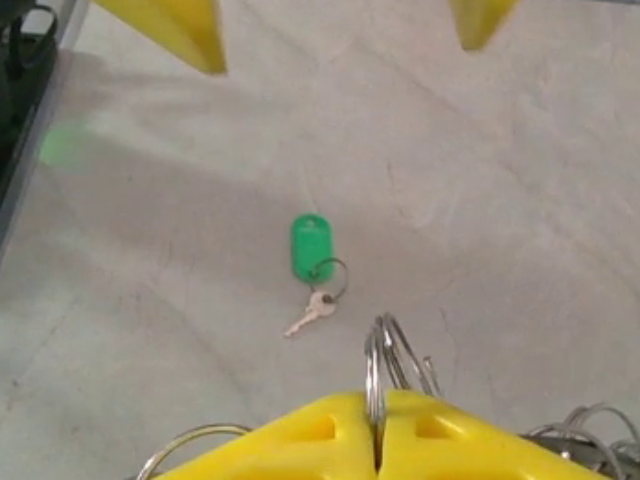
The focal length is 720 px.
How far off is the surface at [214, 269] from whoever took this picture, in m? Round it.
0.39 m from the camera.
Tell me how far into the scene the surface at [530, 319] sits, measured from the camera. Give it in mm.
Approximately 391 mm.
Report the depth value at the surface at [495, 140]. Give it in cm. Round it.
48 cm.
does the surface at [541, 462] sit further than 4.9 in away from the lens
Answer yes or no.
no
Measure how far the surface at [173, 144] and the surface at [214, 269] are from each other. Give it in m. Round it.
It comes to 0.10 m.
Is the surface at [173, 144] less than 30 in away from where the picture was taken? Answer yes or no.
yes
